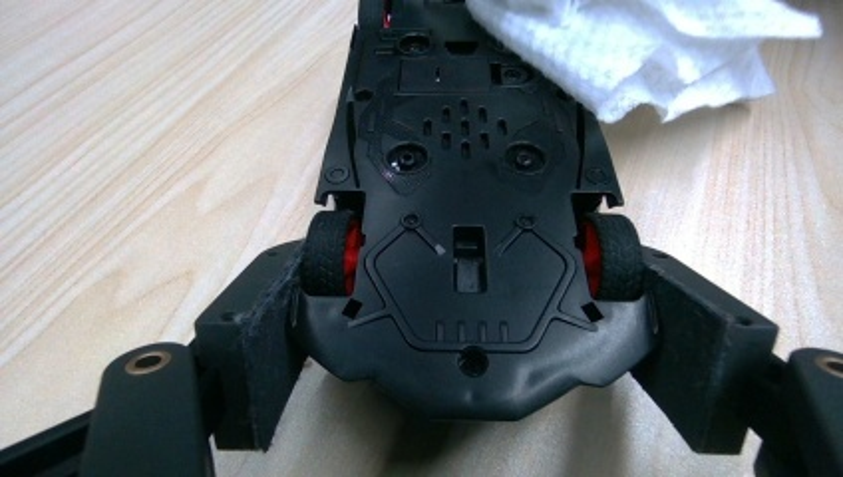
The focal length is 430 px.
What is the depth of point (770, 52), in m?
0.164
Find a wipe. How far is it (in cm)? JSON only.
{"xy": [663, 54], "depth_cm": 11.0}
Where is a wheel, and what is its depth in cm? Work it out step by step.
Pixel: (613, 259)
Endpoints: (612, 215), (612, 299)
Apparent size = 299 - 215 = 84 px
Actual size ~ 1.6 cm
Depth = focal length * actual size / apparent size = 430 * 1.6 / 84 = 8.2 cm
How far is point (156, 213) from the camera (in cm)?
14.3
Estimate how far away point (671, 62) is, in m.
0.111
